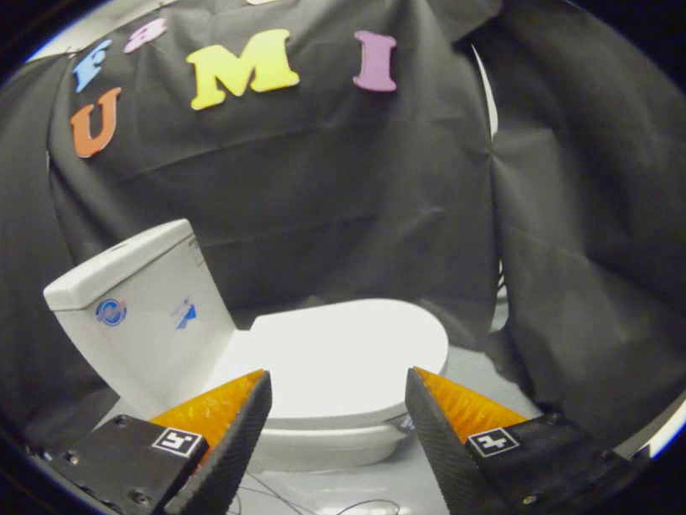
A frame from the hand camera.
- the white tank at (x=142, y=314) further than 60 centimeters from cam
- No.
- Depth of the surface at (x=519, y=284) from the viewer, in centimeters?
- About 72.4 centimeters.
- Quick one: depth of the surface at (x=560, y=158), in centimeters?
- About 46.6 centimeters.
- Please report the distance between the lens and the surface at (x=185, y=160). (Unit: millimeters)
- About 815 millimeters.
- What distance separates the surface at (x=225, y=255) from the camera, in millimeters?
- About 1016 millimeters.
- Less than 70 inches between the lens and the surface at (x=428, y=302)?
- Yes.
